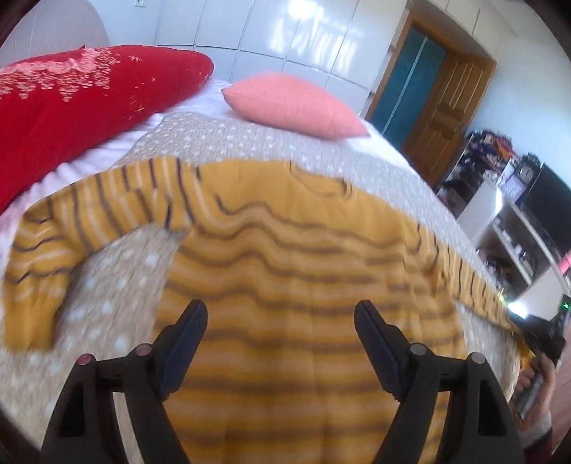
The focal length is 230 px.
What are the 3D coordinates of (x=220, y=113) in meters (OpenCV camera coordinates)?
(-0.187, -0.343, 0.575)

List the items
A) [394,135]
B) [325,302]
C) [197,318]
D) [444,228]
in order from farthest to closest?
1. [394,135]
2. [444,228]
3. [325,302]
4. [197,318]

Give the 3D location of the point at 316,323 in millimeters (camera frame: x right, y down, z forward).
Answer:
(28, 84, 196)

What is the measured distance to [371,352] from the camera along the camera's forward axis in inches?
3.15

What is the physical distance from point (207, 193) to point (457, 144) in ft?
8.600

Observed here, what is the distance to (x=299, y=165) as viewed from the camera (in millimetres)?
429

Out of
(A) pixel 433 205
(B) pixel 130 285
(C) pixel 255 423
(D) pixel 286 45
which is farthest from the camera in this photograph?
(D) pixel 286 45

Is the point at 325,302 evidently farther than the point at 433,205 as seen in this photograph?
No

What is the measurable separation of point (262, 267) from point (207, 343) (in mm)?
93

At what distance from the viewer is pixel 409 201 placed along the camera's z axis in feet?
1.618

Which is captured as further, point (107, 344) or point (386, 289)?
point (386, 289)

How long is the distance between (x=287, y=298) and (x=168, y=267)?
12.0cm

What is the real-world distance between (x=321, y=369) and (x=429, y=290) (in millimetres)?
208

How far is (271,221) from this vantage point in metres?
0.268

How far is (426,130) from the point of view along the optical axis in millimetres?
2279

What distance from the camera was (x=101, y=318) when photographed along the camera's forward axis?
0.139 meters

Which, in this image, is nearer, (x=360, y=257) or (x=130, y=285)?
(x=130, y=285)

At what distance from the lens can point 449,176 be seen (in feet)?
6.011

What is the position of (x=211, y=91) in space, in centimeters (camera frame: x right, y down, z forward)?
(-30.0, -58.0, 77.4)

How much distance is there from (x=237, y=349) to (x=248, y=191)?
20.4 cm

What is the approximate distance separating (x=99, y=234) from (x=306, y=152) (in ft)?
1.455

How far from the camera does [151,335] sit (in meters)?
0.149

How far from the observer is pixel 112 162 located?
284 millimetres
